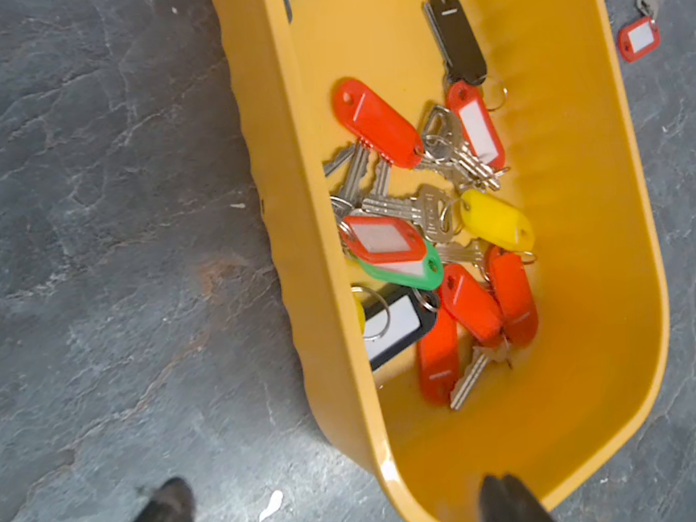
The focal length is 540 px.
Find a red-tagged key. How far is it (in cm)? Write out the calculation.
Position in the image: (362, 110)
Edges: (335, 89), (420, 160)
Size in the image = √((420 − 335)² + (160 − 89)²) = 111 px
Actual size ≈ 5.0 cm
Distance from the camera = focal length × actual size ÷ size in the image = 540 × 5.0 ÷ 111 = 24.3 cm
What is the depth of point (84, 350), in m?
0.173
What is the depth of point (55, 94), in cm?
17.7
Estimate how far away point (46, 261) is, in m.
0.170
